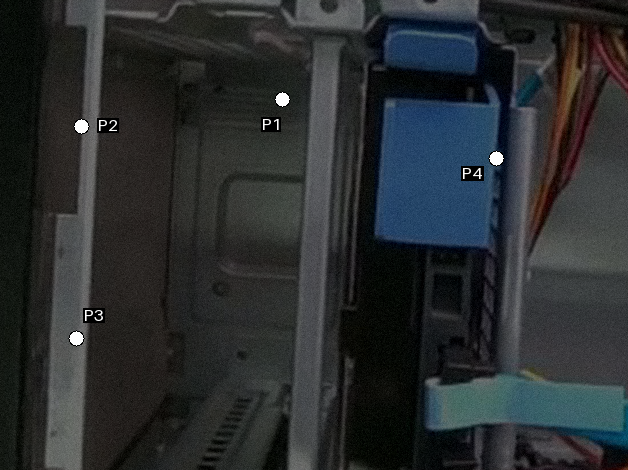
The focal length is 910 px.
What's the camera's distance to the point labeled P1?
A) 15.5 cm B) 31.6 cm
B
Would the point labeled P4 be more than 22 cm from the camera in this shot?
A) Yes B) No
B
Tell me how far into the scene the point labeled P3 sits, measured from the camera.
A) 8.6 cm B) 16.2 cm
B
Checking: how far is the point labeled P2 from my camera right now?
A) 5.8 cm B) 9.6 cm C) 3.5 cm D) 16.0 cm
D
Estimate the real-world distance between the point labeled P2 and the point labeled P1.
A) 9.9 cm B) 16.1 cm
B
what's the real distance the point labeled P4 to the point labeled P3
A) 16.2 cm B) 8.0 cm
B
